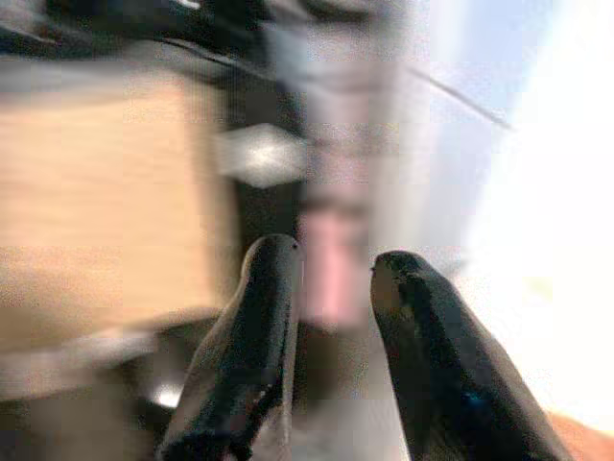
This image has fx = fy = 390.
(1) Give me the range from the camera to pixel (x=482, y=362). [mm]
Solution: Approx. 62 millimeters.
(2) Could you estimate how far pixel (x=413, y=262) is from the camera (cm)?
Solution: Approx. 9 centimeters.
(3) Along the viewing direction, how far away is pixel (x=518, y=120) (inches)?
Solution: Approx. 9 inches.
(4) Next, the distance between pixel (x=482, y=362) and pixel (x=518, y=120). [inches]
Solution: Approx. 9 inches.
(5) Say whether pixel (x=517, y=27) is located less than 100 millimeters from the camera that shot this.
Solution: No.
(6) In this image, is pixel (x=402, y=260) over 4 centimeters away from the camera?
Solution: Yes.
